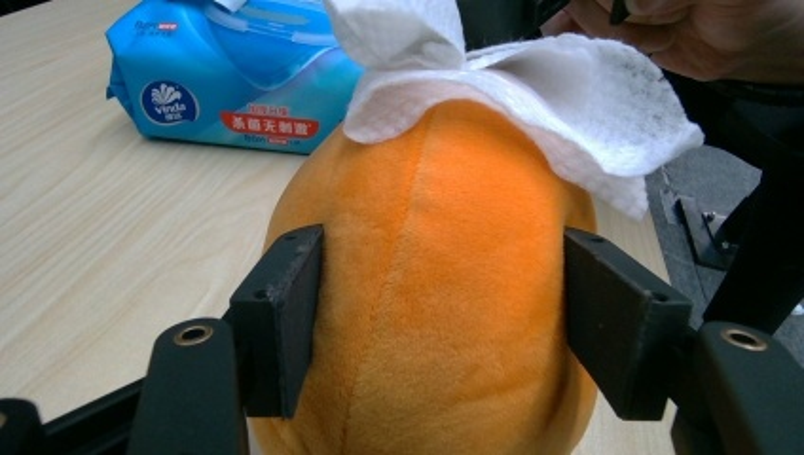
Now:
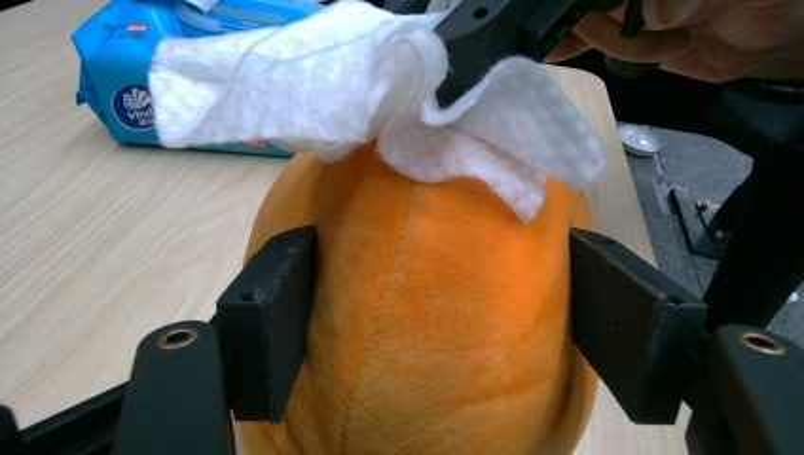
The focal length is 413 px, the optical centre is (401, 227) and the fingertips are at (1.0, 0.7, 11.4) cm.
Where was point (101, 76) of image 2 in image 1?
[132, 72]
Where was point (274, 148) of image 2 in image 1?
[294, 145]
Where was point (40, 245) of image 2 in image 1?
[71, 232]
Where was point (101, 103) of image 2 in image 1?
[130, 97]
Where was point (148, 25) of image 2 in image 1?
[178, 24]
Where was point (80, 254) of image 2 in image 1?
[109, 242]
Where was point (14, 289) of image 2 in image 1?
[47, 272]
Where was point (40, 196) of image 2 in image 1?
[70, 185]
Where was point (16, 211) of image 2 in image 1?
[47, 199]
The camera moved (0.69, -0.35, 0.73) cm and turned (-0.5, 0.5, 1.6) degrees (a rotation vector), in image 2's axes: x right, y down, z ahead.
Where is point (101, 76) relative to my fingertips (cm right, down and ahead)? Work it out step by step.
Same point in image 1: (132, 72)
Lens distortion: small
With the camera's turn undone = (132, 72) rotated by (0.5, -0.5, -1.6) degrees = (122, 75)
Shift in x = 122 - 101 = 21 px
Pixels from centre = 122 - 401 = -279 px
Depth = (focal length × move right - pixels from centre × move ahead) / shift = (413 × 0.69 - (-279) × 0.73) / 21 = (284.97 - (-203.67)) / 21 = 488.64 / 21 = 23.3 cm
Right of the camera ≈ -17.2 cm
Down from the camera ≈ -8.6 cm
Offset = (right, down, depth) - fingertips = (-17.2, -8.6, 23.3) - (1.0, 0.7, 11.4) = (-18.2, -9.3, 11.9) cm
Would closing now pinch that exact spot? no
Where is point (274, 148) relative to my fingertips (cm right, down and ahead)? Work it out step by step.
Same point in image 1: (294, 145)
Lens distortion: small
With the camera's turn undone = (294, 145) rotated by (0.5, -0.5, -1.6) degrees = (288, 144)
Shift in x = 288 - 274 = 14 px
Pixels from centre = 288 - 401 = -113 px
Depth = (focal length × move right - pixels from centre × move ahead) / shift = (413 × 0.69 - (-113) × 0.73) / 14 = (284.97 - (-82.49)) / 14 = 367.46 / 14 = 26.2 cm
Right of the camera = (x - centre x) × depth / focal length = (274 - 401) × 26.2 / 413 = -8.1 cm
Down from the camera = (y - centre y) × depth / focal length = (148 - 227) × 26.2 / 413 = -5.0 cm
Offset = (right, down, depth) - fingertips = (-8.1, -5.0, 26.2) - (1.0, 0.7, 11.4) = (-9.1, -5.7, 14.8) cm
Would closing now pinch that exact spot? no
